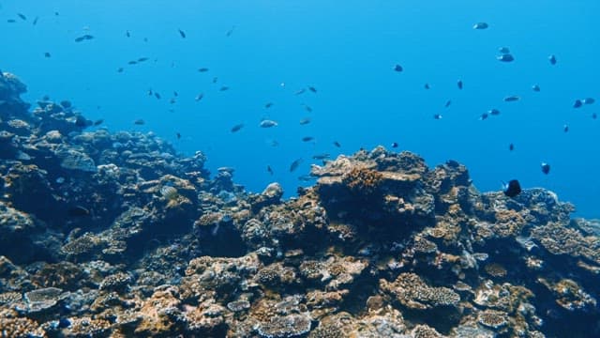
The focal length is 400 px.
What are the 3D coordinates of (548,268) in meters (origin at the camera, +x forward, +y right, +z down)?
(13.21, 8.23, 3.27)

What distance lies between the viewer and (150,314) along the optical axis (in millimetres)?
7559

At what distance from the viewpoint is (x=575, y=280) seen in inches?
516

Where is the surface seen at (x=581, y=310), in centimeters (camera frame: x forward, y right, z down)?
(1187, 837, 419)

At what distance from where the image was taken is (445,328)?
9.63 metres

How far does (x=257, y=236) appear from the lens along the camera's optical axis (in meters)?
11.7

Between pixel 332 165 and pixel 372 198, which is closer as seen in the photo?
pixel 372 198

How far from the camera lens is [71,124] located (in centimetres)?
2256

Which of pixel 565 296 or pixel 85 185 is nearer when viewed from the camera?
pixel 565 296

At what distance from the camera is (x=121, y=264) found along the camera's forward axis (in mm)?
13000

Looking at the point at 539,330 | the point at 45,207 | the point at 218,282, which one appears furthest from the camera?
the point at 45,207

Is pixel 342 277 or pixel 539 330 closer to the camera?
pixel 342 277

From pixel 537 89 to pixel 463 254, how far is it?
17215 millimetres

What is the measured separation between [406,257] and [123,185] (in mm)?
13275

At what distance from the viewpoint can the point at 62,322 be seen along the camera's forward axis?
7.56m

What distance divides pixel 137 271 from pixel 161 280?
1.57 metres

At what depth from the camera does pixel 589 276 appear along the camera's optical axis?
43.3 feet

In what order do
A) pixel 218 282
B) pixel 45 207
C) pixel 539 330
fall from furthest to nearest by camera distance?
pixel 45 207 > pixel 539 330 > pixel 218 282

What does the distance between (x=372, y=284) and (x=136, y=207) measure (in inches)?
388

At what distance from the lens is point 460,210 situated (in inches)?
509

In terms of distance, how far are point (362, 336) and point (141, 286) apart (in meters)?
6.41

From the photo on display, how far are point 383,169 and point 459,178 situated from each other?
366 cm

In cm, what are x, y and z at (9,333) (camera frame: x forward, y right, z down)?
(701, -509, 289)
